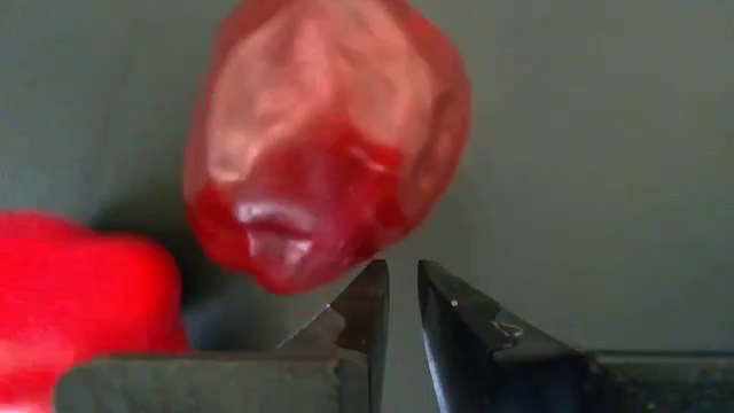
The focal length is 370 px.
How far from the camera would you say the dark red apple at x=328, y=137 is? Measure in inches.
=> 3.1 in
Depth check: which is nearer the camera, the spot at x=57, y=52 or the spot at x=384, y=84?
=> The spot at x=384, y=84
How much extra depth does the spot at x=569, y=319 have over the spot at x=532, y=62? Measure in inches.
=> 1.3 in
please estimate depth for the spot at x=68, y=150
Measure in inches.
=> 4.8 in
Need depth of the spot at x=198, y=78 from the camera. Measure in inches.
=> 4.9 in
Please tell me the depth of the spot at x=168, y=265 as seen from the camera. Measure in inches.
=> 4.6 in
